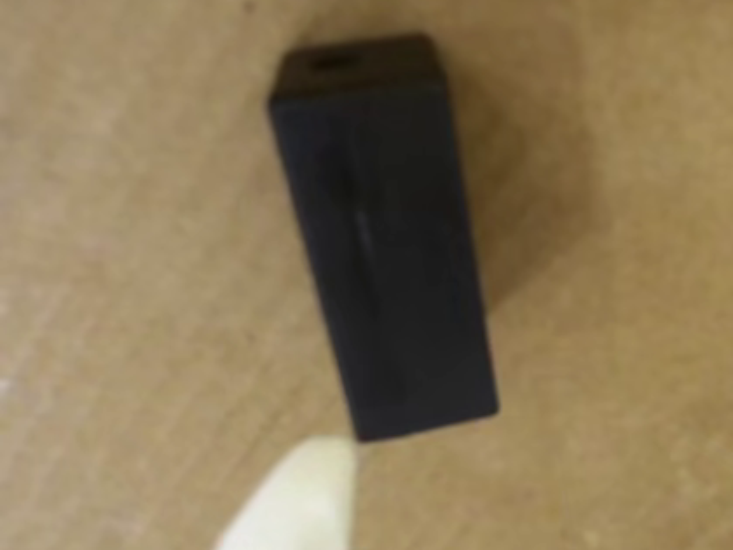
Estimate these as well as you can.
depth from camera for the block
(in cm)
approx. 14.7 cm
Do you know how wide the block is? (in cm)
approx. 1.6 cm
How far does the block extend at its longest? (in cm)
approx. 4.2 cm
